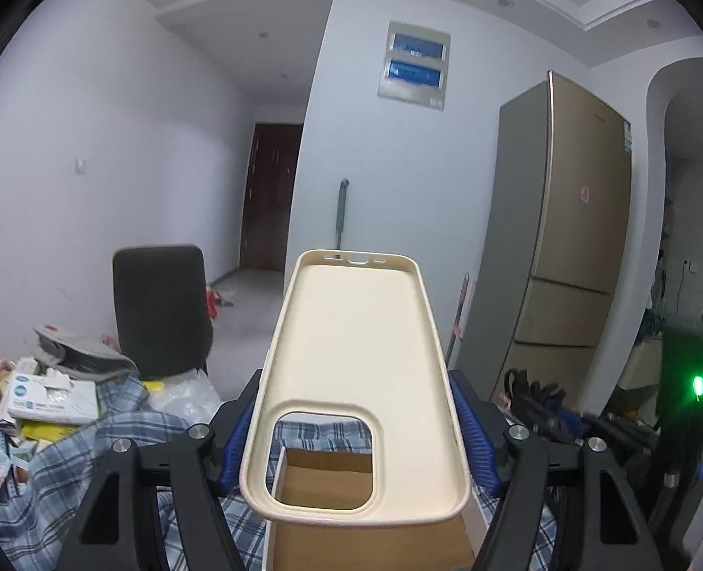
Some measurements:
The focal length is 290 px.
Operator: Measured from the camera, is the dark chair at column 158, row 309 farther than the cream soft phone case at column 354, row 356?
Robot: yes
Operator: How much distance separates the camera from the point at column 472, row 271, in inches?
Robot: I'd estimate 54.1 inches.
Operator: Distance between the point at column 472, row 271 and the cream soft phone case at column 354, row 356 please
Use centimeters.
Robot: About 139.8 centimeters.
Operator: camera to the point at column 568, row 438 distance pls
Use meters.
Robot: 0.119 meters from the camera.
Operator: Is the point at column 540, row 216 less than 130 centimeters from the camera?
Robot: yes
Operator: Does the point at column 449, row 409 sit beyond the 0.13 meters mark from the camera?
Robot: no
